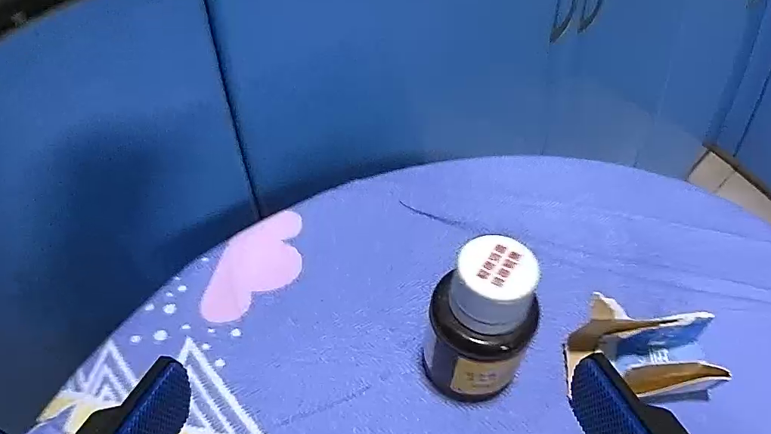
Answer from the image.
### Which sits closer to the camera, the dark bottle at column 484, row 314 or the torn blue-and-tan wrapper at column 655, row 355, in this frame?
dark bottle

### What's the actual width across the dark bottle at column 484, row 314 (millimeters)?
41

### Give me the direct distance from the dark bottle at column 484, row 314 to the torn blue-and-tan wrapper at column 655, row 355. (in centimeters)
11.6

